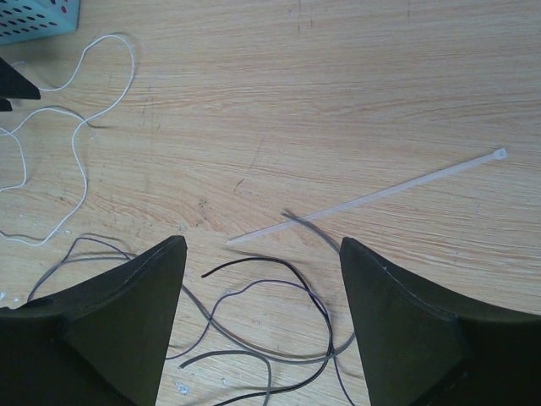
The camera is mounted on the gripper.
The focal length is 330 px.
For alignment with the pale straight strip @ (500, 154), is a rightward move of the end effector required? Yes
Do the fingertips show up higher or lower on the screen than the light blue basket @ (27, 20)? Lower
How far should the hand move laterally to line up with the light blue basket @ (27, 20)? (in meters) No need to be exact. 0.29 meters left
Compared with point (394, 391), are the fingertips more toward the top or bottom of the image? Top
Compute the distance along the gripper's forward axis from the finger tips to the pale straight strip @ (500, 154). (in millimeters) 118 millimeters
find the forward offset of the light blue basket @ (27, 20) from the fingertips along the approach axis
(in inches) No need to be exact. 13 inches
